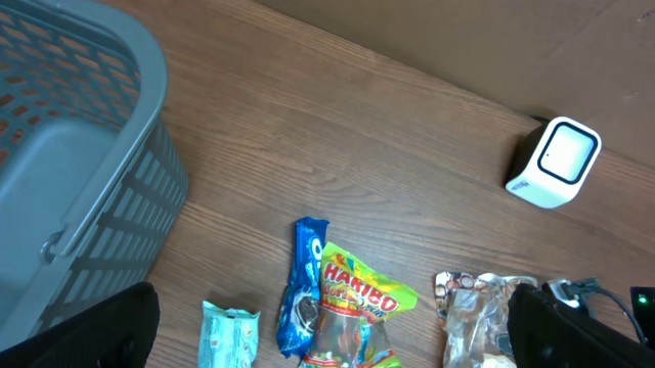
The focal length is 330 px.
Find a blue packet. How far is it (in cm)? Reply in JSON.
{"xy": [299, 312], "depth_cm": 44.1}
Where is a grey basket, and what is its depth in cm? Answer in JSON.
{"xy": [94, 182], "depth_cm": 21.9}
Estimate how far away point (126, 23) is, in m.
0.25
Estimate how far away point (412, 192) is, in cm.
54.2
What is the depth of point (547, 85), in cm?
54.2
